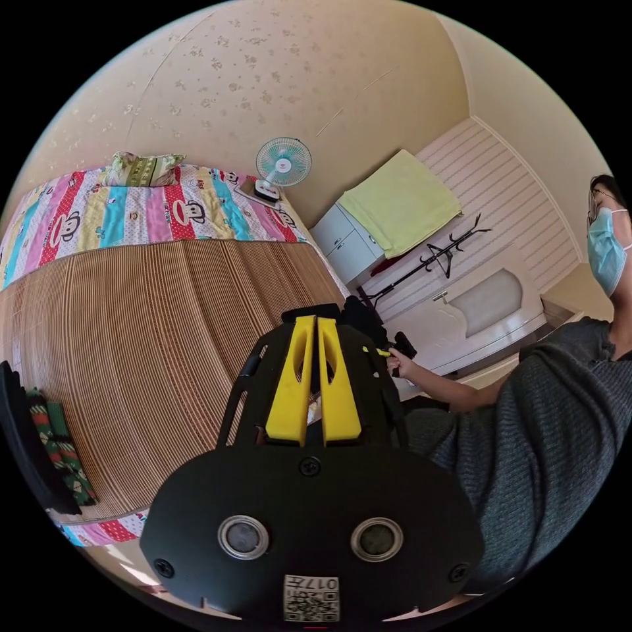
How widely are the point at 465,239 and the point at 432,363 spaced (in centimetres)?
176.5

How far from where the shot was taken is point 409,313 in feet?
7.891

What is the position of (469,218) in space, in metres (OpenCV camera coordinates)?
(1.755, -1.203, 1.540)

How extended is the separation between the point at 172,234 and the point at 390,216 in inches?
81.82

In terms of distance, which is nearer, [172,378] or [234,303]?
[172,378]

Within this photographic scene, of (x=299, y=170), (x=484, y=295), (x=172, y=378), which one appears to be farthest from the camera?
(x=484, y=295)

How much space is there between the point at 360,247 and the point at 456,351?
1.941 metres

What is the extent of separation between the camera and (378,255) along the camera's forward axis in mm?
2005

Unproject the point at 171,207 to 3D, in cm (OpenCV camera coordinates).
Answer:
(-79.8, -60.8, 67.8)

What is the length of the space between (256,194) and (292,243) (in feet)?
1.838

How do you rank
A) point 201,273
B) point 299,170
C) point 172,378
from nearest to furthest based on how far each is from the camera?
point 172,378
point 201,273
point 299,170

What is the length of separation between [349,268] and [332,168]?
1215mm

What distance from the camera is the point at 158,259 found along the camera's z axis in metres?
0.558

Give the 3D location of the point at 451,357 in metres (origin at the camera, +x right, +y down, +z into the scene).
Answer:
(1.883, 0.511, 2.226)

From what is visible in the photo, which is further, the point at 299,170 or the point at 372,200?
the point at 372,200

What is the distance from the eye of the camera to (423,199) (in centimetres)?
160.5

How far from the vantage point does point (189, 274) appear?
0.631 meters

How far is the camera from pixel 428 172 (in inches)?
57.69

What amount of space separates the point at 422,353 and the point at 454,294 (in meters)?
0.971

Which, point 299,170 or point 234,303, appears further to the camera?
point 299,170

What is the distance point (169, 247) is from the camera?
60.7 cm

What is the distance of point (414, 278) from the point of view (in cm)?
218.7

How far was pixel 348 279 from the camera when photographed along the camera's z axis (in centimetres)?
231.6
